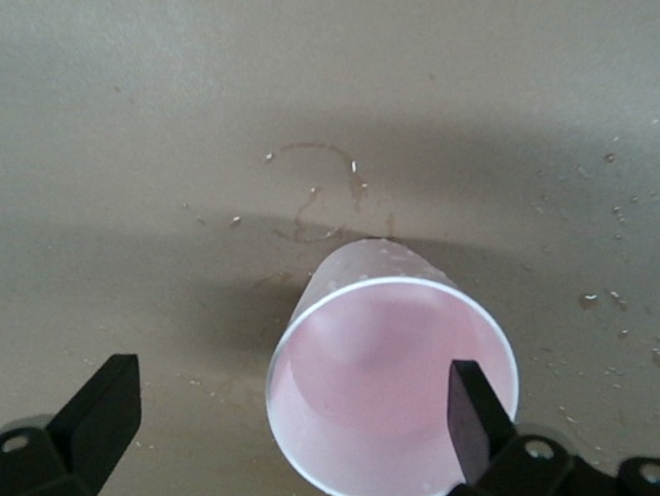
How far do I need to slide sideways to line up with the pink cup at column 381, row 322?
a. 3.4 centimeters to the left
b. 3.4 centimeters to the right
b. 3.4 centimeters to the right
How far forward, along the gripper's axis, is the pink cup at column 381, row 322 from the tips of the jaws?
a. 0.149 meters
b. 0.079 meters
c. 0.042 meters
b. 0.079 meters
